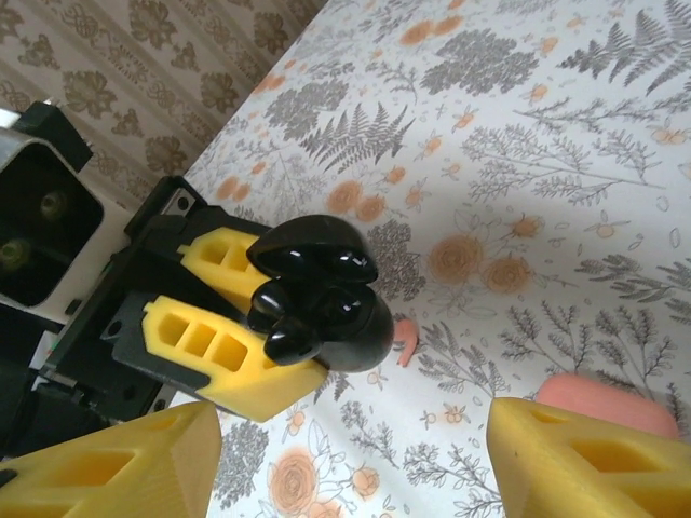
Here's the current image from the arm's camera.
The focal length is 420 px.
Figure out whether the spot at pixel 220,150 or the spot at pixel 275,266 is nearer the camera.
A: the spot at pixel 220,150
B: the spot at pixel 275,266
B
Answer this for the image: the spot at pixel 187,223 closer to the camera than the spot at pixel 519,78?
A: No
B: Yes
B
Camera-to-spot at pixel 310,54 range?
A: 63.6 centimeters
B: 30.3 centimeters
A
Please give distance of the spot at pixel 519,78 from the spot at pixel 220,150.
A: 43.6 centimeters
B: 23.8 centimeters
C: 13.0 centimeters
A
How much is the distance from the spot at pixel 275,266 to the spot at pixel 463,133?
A: 14.6 centimeters
B: 28.7 centimeters
B
Estimate depth: the spot at pixel 463,133.
A: 20.8 centimeters
B: 37.1 centimeters
C: 117.4 centimeters
D: 66.0 centimeters
B
Could you estimate how far the spot at pixel 468,103 is from the camera?
A: 18.2 centimeters
B: 8.5 centimeters
C: 82.8 centimeters
D: 38.8 centimeters
D
